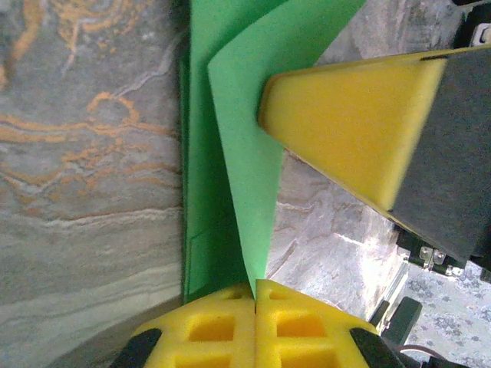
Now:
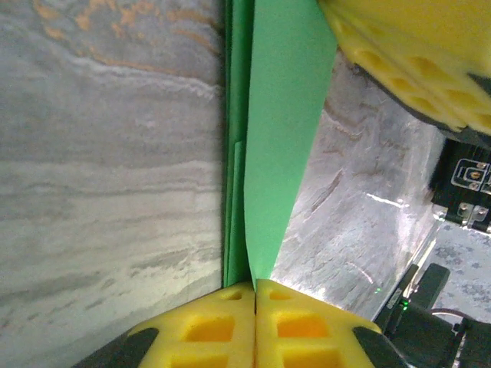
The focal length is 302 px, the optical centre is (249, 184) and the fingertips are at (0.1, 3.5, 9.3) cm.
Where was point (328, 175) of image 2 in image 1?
[281, 247]
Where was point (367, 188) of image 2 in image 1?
[324, 248]
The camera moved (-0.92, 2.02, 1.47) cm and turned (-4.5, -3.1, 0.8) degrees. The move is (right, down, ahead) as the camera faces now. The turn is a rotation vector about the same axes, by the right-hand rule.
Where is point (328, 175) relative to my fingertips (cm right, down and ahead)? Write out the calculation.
In image 1: (281, 247)
Lens distortion: small
With the camera's turn undone = (281, 247) rotated by (4.5, 3.1, -0.8) degrees = (298, 222)
Disparity in y = 222 - 175 = 47 px
Pixels from centre = 222 - 184 = 38 px
Depth = (focal length * move down - pixels from centre * move ahead) / disparity = (302 * 2.02 - 38 * 1.47) / 47 = (610.04 - 55.86) / 47 = 554.18 / 47 = 11.8 cm
Right of the camera = (x - centre x) * depth / focal length = (328 - 249) * 11.8 / 302 = 3.1 cm
Down from the camera = (y - centre y) * depth / focal length = (175 - 184) * 11.8 / 302 = -0.4 cm
Offset = (right, down, depth) - fingertips = (3.1, -0.4, 11.8) - (0.1, 3.5, 9.3) = (3.0, -3.9, 2.5) cm
Between the fingers? no
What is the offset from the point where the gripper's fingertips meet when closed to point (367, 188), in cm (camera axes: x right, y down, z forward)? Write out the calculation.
In image 1: (324, 248)
Lens distortion: small
With the camera's turn undone = (324, 248) rotated by (4.5, 3.1, -0.8) degrees = (341, 223)
Disparity in y = 223 - 188 = 35 px
Pixels from centre = 223 - 184 = 39 px
Depth = (focal length * move down - pixels from centre * move ahead) / disparity = (302 * 2.02 - 39 * 1.47) / 35 = (610.04 - 57.33) / 35 = 552.71 / 35 = 15.8 cm
Right of the camera = (x - centre x) * depth / focal length = (367 - 249) * 15.8 / 302 = 6.2 cm
Down from the camera = (y - centre y) * depth / focal length = (188 - 184) * 15.8 / 302 = 0.2 cm
Offset = (right, down, depth) - fingertips = (6.2, 0.2, 15.8) - (0.1, 3.5, 9.3) = (6.1, -3.3, 6.5) cm
Between the fingers? no
